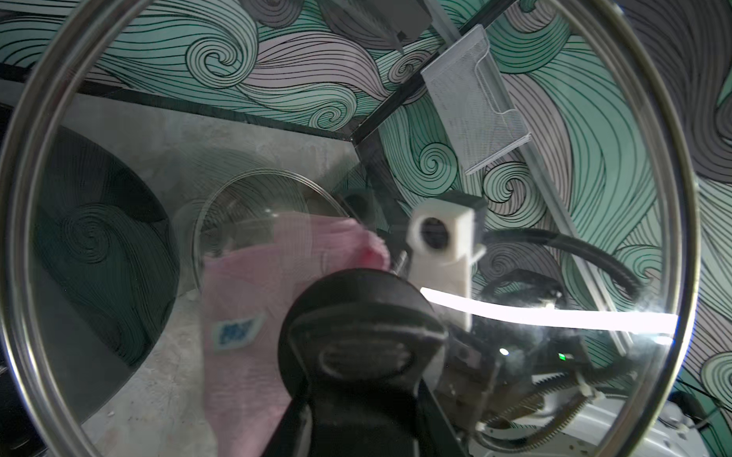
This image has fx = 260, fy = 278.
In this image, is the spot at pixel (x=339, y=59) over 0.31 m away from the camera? yes
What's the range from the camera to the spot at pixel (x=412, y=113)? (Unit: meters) 0.779 m
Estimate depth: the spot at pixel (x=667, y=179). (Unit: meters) 0.116 m
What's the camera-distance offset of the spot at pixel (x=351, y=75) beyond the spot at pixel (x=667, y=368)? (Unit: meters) 0.522 m
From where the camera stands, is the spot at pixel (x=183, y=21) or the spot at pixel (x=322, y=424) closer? the spot at pixel (x=322, y=424)
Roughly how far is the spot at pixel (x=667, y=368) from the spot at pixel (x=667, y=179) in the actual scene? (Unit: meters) 0.085 m
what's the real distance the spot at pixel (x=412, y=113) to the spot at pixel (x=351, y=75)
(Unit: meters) 0.219 m
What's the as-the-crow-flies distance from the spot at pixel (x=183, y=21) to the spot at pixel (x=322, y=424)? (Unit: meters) 0.546 m
